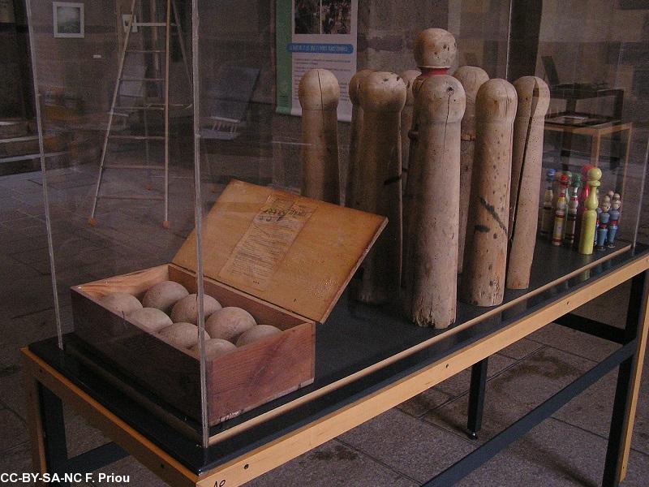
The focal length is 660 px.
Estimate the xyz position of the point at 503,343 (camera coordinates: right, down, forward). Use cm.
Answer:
(32, 18, 118)

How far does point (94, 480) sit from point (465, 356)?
4.35 ft

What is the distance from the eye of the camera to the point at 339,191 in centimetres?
125

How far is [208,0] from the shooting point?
29.8 inches

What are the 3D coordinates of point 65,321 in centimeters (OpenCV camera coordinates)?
(-43, 13, 110)

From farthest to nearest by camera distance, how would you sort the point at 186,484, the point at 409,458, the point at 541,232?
1. the point at 409,458
2. the point at 541,232
3. the point at 186,484

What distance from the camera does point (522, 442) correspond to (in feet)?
7.00

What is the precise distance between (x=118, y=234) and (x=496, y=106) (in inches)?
26.1

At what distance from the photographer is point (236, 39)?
851mm

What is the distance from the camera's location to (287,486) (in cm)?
190

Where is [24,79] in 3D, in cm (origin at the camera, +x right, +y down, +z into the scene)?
(-222, -121, 489)

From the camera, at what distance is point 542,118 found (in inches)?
52.4

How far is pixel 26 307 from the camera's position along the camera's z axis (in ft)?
10.1

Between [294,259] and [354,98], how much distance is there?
35 cm

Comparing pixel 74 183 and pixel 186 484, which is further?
pixel 74 183

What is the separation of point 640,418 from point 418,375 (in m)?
1.61

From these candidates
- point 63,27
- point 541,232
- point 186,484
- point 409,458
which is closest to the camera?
point 186,484

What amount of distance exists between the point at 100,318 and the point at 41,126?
0.33 meters

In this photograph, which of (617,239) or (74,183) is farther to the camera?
(617,239)

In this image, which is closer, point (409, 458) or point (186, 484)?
point (186, 484)

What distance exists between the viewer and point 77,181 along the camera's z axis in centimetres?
113

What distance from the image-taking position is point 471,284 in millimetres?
1217

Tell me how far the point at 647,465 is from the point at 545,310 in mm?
1088
